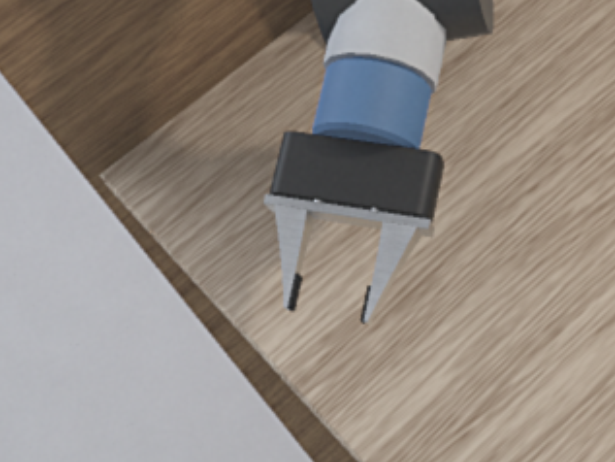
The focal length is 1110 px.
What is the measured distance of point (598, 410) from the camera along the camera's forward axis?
711 mm

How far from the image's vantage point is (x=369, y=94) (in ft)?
2.07

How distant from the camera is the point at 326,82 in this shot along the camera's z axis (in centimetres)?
65.3

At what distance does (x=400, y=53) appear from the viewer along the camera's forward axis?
636 millimetres

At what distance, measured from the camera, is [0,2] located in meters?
0.85

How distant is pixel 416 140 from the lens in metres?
0.64
